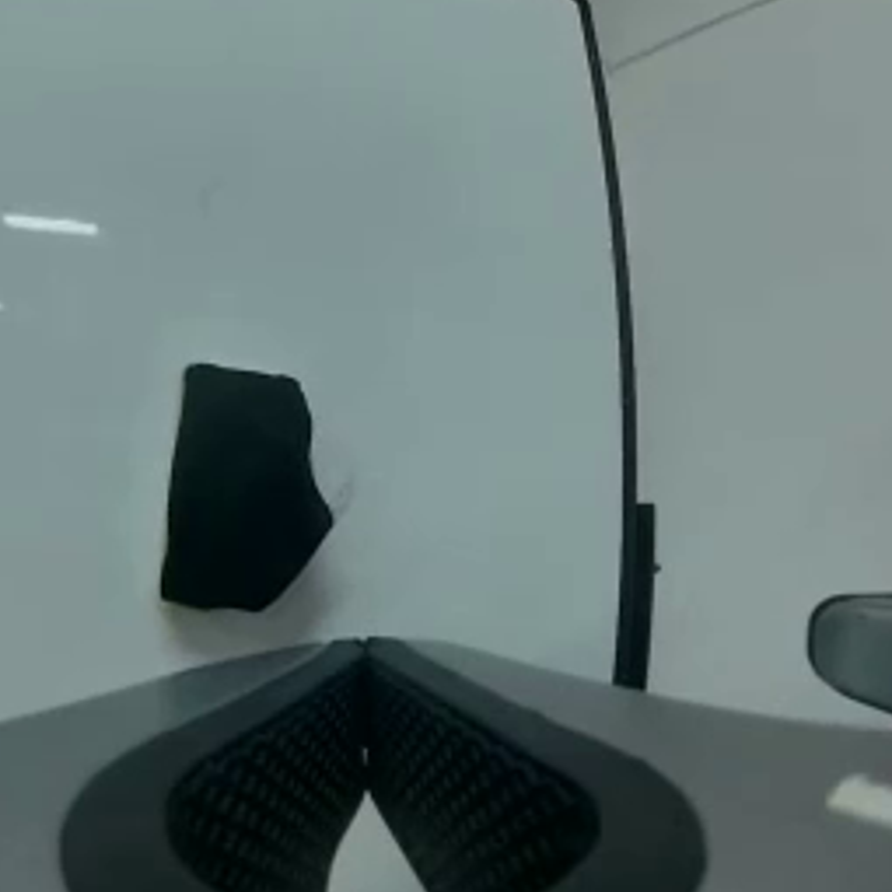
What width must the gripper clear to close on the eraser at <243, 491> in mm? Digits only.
71
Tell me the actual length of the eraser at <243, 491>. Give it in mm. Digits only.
105
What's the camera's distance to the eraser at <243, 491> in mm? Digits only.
227
